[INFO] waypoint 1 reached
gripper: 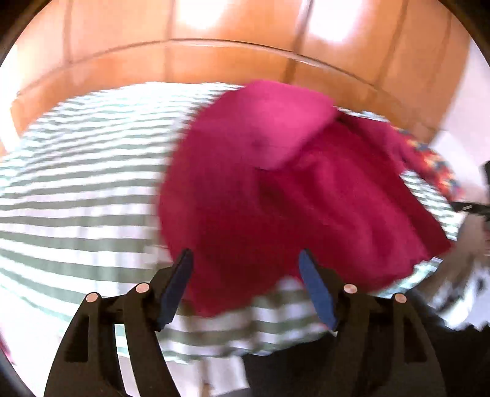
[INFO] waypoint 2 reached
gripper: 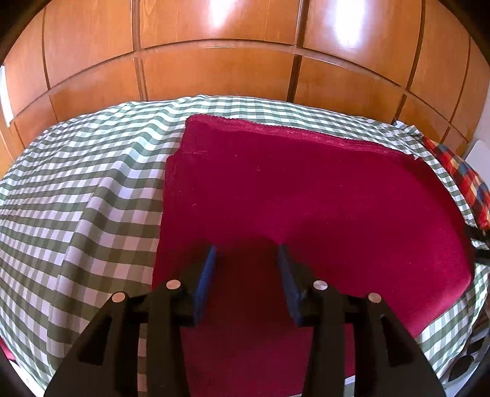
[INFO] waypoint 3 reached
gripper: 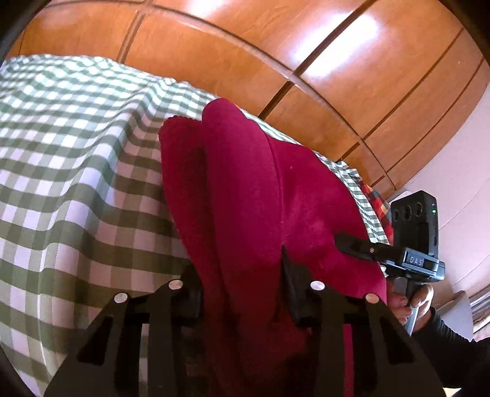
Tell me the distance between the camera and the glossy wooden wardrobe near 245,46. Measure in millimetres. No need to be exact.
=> 296 mm
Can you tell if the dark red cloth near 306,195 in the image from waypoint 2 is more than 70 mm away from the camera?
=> yep
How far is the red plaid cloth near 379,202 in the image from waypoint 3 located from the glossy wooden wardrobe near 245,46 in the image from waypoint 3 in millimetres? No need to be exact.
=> 674 mm
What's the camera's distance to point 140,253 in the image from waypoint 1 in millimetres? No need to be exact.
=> 152 mm
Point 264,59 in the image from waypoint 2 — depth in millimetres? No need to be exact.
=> 341 mm
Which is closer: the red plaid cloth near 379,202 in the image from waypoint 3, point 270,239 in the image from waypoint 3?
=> point 270,239 in the image from waypoint 3
